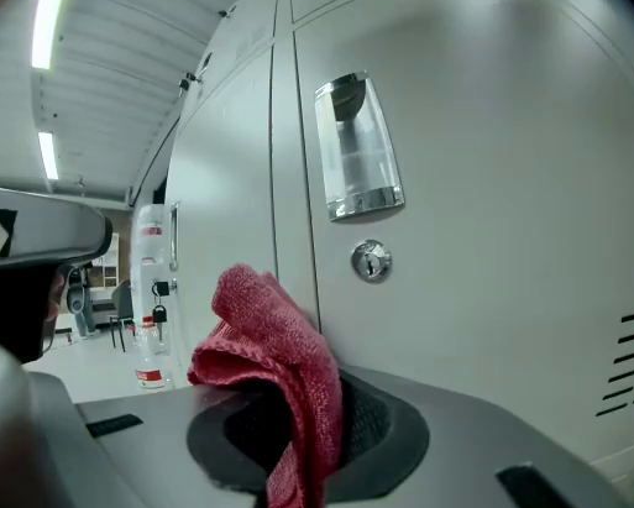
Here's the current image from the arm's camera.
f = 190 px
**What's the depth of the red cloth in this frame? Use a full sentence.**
The red cloth appears at a camera distance of 58 mm.

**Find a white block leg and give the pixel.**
I can't spot any white block leg.

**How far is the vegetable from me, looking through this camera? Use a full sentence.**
The camera can't see the vegetable from here.

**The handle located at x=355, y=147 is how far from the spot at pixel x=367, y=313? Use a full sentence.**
Between the spot at pixel x=367, y=313 and the handle located at x=355, y=147, the distance is 97 mm.

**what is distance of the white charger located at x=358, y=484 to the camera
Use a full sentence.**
I can't tell, because I don't see any white charger.

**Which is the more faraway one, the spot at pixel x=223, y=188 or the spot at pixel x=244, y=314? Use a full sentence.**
Depth comparison of the spot at pixel x=223, y=188 and the spot at pixel x=244, y=314: the farther is the spot at pixel x=223, y=188.

